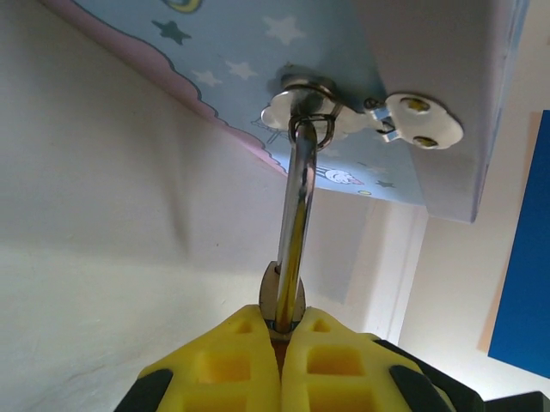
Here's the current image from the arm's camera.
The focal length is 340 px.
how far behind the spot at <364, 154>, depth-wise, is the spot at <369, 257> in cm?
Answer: approx. 19.5 cm
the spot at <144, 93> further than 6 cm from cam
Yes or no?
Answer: yes
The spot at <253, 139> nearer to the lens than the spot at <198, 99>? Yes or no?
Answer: no
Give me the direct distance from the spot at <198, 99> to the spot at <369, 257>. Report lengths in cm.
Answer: approx. 24.1 cm
